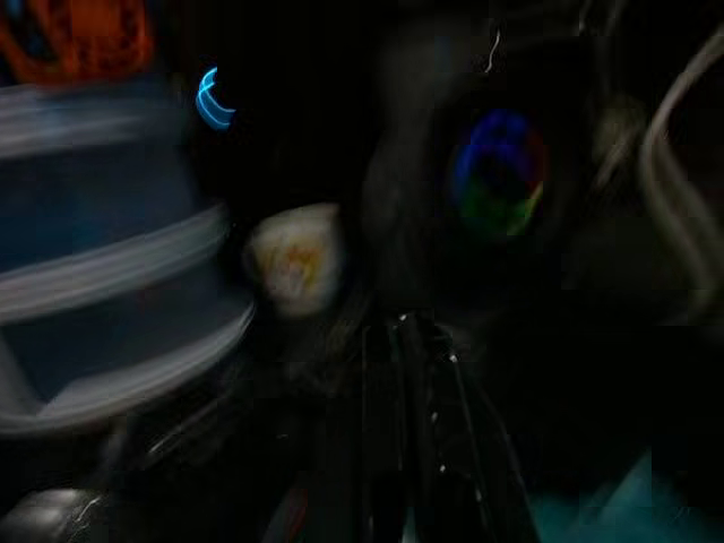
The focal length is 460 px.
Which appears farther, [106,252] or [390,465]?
[106,252]

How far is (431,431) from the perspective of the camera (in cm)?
7.0

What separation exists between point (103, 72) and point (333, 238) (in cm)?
26.0

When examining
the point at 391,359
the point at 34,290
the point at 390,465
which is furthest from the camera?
the point at 34,290

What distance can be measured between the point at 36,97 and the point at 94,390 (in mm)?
231

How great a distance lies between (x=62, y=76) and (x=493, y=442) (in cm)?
41.9

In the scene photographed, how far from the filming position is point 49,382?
1.188ft

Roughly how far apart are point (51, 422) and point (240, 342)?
0.542ft

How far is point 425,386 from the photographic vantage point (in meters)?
0.078

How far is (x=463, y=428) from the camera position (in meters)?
0.071

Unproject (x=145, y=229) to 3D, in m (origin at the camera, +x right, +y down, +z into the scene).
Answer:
(-0.201, -0.034, 0.405)

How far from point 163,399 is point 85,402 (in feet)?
0.186

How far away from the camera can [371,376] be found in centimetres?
8.4

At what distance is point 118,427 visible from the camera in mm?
356

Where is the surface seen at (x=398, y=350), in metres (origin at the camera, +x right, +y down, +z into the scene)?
(0.006, 0.017, 0.091)

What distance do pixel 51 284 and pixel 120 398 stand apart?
4.09 inches

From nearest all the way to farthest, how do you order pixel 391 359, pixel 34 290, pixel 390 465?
pixel 390 465, pixel 391 359, pixel 34 290

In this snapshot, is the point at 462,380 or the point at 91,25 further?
the point at 91,25

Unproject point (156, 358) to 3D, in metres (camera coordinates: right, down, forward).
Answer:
(-0.189, 0.080, 0.400)

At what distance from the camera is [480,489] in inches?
2.53

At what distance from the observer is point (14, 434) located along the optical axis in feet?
1.156

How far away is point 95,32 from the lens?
34.8 cm

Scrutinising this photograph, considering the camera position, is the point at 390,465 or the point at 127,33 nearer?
the point at 390,465
